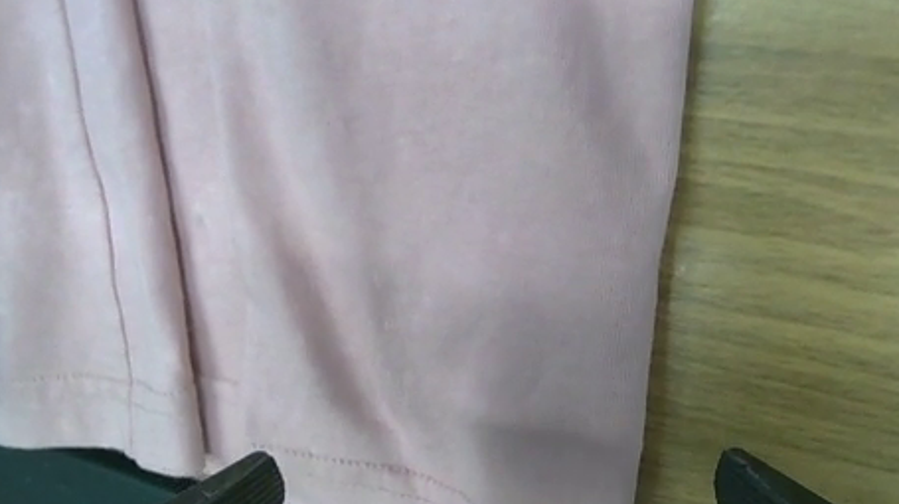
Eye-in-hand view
I need the approach-axis distance from the fingertips to the pink cloth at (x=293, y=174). I need it in mm. 78 mm
Where is the pink cloth left-right relative to the gripper fingers, and how far in mm? left by 50 mm
